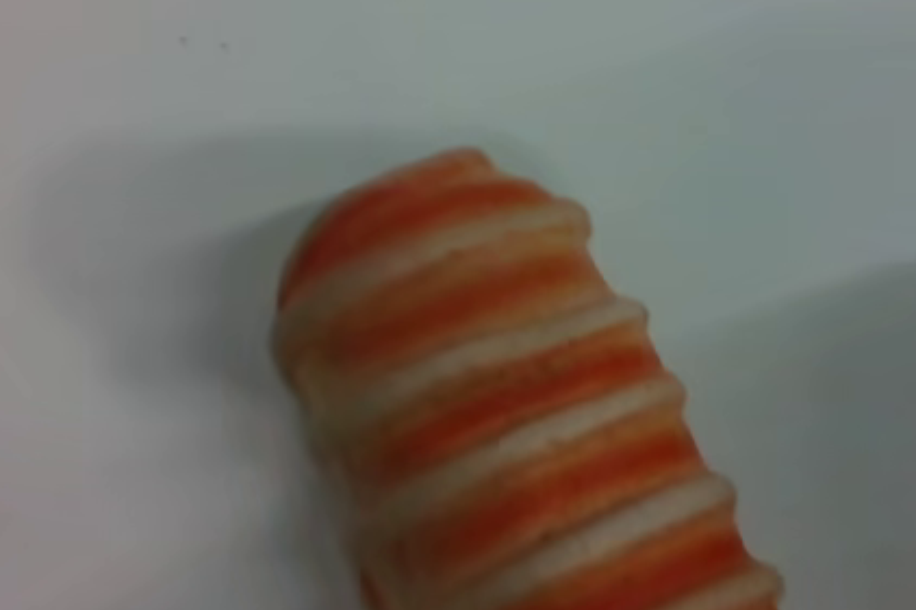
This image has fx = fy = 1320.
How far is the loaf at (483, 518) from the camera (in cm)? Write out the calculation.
Real size: about 6.1 cm
Edge pixels: (358, 578), (686, 423)
Size in the image = sqrt((686 - 358)^2 + (578 - 423)^2) = 363 px
Distance from the camera = focal length * real size / size in the image = 1320 * 6.1 / 363 = 22.2 cm
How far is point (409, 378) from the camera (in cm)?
21.6
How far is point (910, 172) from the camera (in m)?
0.286
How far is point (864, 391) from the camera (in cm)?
26.6
